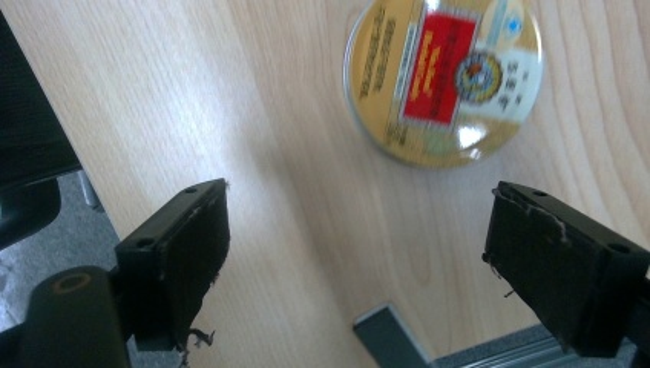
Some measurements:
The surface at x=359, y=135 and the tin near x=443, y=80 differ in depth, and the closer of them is the tin near x=443, y=80.
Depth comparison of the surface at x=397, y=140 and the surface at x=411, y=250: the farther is the surface at x=411, y=250.
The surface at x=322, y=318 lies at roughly 16.0 cm from the camera.
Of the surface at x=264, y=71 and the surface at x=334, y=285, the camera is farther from the surface at x=334, y=285.
